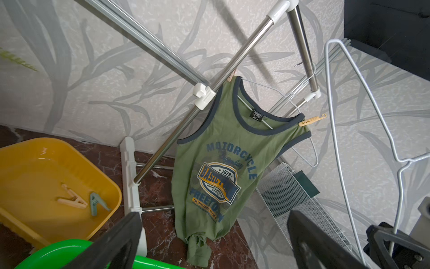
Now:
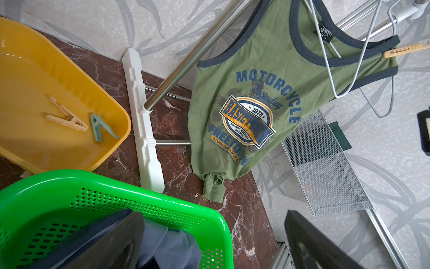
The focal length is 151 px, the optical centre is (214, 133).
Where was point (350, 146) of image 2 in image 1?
[318, 191]
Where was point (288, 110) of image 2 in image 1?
[246, 169]
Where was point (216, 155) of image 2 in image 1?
[196, 215]
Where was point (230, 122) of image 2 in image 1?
[206, 183]
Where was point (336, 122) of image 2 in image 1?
[301, 171]
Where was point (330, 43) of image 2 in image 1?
[263, 121]
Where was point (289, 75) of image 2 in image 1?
[242, 143]
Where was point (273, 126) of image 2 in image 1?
[238, 183]
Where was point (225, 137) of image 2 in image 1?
[204, 197]
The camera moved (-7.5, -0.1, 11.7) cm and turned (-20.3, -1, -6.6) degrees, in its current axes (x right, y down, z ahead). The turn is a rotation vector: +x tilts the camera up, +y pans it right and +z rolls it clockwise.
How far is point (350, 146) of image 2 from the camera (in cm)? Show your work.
In image 1: (318, 191)
Lens distortion: small
Without the rotation = (318, 191) rotated by (20.3, 1, 6.6) degrees = (310, 146)
Shift in x = 310 - 350 = -40 px
Pixels from centre = 310 - 214 = 96 px
Depth = (focal length × move right - pixels from centre × move ahead) / shift = (151 × (-7.5) - 96 × 11.7) / (-40) = (-1132.5 - 1123.2) / (-40) = -2255.7 / (-40) = 56.4 cm
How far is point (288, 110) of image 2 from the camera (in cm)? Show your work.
In image 1: (246, 169)
Lens distortion: small
Without the rotation = (246, 169) rotated by (20.3, 1, 6.6) degrees = (247, 118)
Shift in x = 247 - 288 = -41 px
Pixels from centre = 247 - 214 = 33 px
Depth = (focal length × move right - pixels from centre × move ahead) / shift = (151 × (-7.5) - 33 × 11.7) / (-41) = (-1132.5 - 386.1) / (-41) = -1518.6 / (-41) = 37.0 cm
